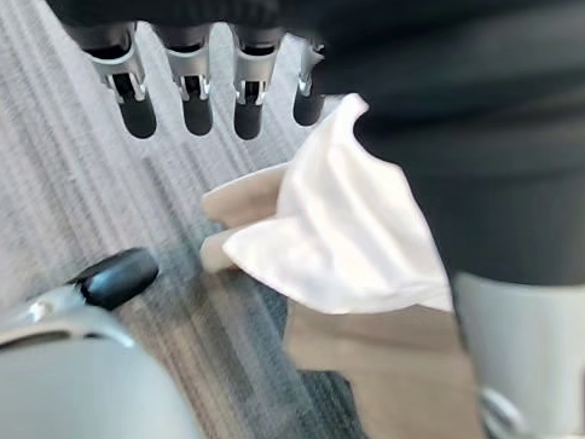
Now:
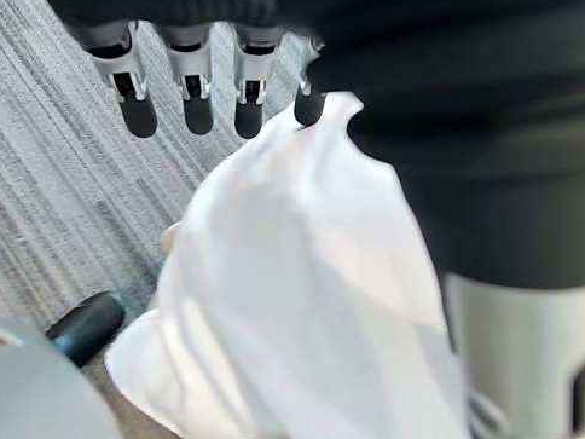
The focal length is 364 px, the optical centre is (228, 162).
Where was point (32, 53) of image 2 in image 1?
hidden
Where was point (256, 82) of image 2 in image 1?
on the gripper
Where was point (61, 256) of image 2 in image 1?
[103, 201]
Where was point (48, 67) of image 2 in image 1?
hidden
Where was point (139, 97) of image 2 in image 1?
on the gripper
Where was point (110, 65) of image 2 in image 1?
on the gripper
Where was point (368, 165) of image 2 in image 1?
hidden
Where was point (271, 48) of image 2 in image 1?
on the gripper
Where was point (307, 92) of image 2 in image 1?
on the gripper
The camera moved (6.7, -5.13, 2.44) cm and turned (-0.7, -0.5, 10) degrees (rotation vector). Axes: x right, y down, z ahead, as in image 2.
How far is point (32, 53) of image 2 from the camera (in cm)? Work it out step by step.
In image 1: hidden, so can't triangulate
Estimated depth ≈ 56.7 cm
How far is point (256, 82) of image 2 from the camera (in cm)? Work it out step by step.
In image 1: it moves with the camera, so can't triangulate
Estimated depth ≈ 16.9 cm
